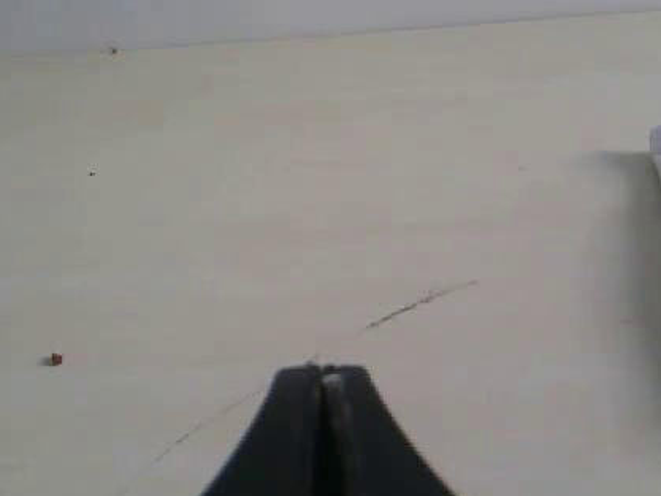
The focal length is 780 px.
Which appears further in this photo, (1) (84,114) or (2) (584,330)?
(1) (84,114)

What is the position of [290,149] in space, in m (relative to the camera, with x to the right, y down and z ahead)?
(-0.026, -0.066, 0.517)

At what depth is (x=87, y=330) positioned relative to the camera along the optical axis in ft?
1.288

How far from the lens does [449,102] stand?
55.1cm

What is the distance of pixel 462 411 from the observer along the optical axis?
334 millimetres

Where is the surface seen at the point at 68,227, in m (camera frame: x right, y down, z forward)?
(-0.157, -0.012, 0.466)

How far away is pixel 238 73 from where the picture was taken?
0.618 meters

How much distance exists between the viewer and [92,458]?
330 mm

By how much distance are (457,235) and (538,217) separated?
4.7 cm

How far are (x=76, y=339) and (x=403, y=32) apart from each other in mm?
399

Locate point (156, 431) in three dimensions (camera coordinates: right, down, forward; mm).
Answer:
(-75, 79, 338)

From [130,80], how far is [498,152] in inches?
12.09

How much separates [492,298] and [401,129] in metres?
0.177

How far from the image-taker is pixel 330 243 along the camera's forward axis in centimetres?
43.3

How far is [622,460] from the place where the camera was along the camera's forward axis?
0.309m

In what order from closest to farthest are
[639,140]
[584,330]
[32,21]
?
[584,330], [639,140], [32,21]

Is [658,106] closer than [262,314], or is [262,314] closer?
[262,314]

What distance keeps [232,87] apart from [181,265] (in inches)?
8.54

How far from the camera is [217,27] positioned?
658 mm

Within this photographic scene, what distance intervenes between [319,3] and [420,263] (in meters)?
0.320

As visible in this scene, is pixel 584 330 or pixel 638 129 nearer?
pixel 584 330

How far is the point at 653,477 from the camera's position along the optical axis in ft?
0.993

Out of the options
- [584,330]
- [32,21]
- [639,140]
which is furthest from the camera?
[32,21]
